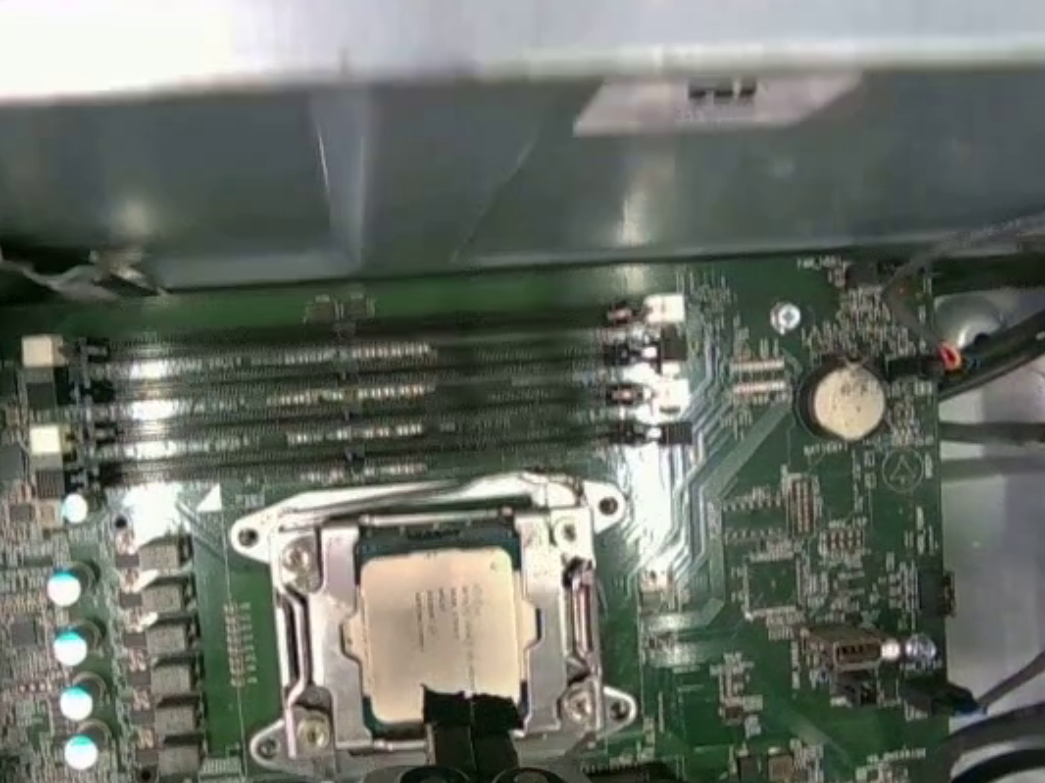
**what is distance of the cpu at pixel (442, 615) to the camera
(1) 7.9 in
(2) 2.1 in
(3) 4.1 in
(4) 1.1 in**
(1) 7.9 in

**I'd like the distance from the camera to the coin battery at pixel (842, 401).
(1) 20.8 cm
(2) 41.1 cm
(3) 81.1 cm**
(1) 20.8 cm

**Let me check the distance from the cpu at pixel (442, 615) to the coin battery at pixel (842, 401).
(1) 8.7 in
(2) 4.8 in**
(2) 4.8 in

